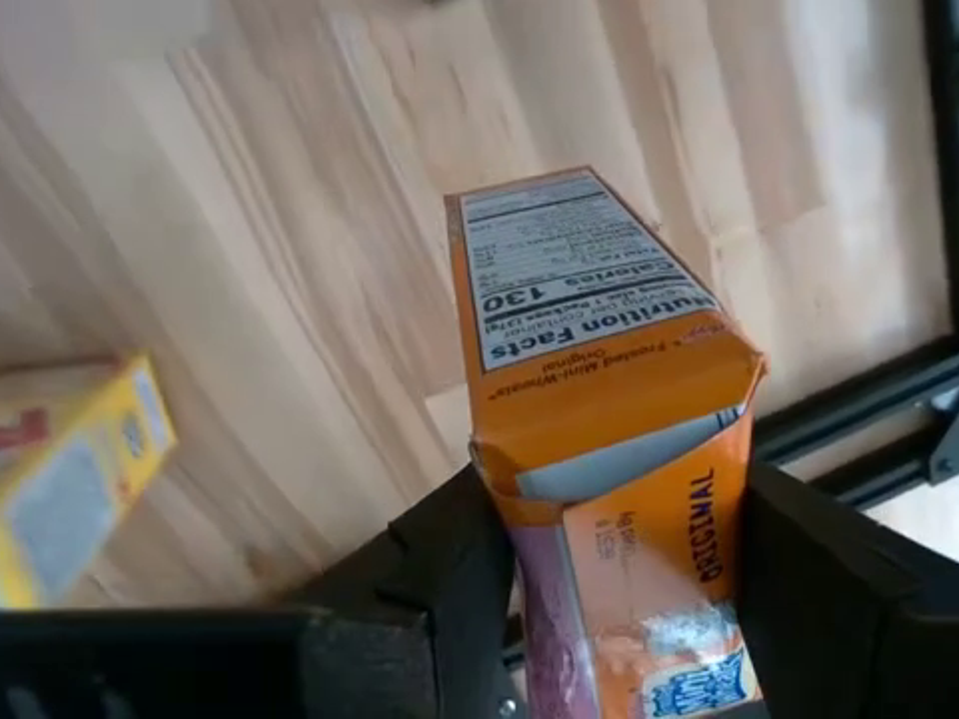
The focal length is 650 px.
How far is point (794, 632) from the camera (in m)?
0.076
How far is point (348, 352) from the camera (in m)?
0.291
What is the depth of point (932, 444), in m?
0.367
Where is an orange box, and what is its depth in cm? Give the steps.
Position in the image: (616, 368)
Endpoints: (474, 458), (749, 429)
Apparent span = √((749 - 474)² + (458 - 429)²) = 277 px
Physical span ≈ 3.5 cm
Distance = focal length × physical span / apparent span = 650 × 3.5 / 277 = 8.2 cm
